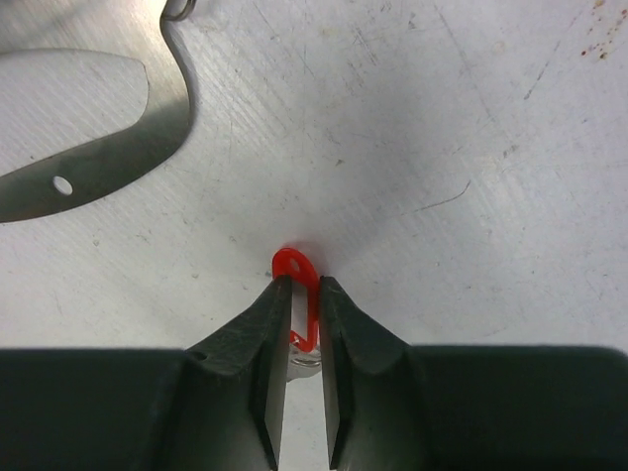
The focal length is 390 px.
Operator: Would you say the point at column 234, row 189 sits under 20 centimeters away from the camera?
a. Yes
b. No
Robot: a. Yes
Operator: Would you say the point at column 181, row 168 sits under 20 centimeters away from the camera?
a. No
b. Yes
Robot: b. Yes
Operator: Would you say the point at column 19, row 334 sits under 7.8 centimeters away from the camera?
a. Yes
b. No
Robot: b. No
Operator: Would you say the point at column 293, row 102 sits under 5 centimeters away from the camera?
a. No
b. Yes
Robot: a. No
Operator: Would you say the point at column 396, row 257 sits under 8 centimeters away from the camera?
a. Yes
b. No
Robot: b. No
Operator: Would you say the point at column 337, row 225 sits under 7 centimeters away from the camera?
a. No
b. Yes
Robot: a. No
